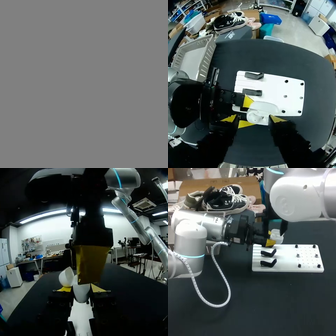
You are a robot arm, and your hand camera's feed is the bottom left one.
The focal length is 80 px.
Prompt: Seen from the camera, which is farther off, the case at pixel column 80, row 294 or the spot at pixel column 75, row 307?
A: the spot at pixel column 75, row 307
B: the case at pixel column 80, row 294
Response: A: the spot at pixel column 75, row 307

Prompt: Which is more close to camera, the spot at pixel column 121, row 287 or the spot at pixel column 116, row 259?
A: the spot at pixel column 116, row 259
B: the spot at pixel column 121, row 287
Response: B: the spot at pixel column 121, row 287

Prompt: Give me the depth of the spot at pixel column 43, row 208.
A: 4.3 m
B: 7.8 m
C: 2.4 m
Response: C: 2.4 m

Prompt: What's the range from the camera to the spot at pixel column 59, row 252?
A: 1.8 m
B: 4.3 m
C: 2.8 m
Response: C: 2.8 m

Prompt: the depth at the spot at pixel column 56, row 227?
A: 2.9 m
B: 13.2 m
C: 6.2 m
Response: A: 2.9 m

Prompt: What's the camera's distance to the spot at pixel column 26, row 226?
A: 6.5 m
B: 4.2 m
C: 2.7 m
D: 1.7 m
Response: C: 2.7 m

